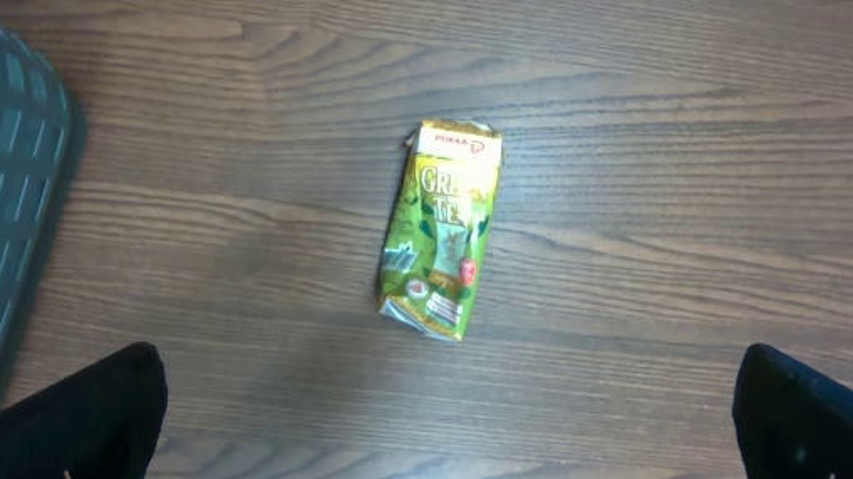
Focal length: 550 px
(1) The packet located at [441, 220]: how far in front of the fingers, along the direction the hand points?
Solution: Along the tool axis, the packet located at [441, 220] sits beyond the tool tip by 8.8 in.
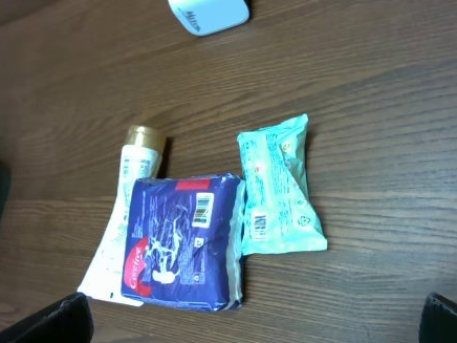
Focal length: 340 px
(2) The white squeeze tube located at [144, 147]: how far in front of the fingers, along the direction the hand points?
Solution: Along the tool axis, the white squeeze tube located at [144, 147] sits beyond the tool tip by 12.1 in.
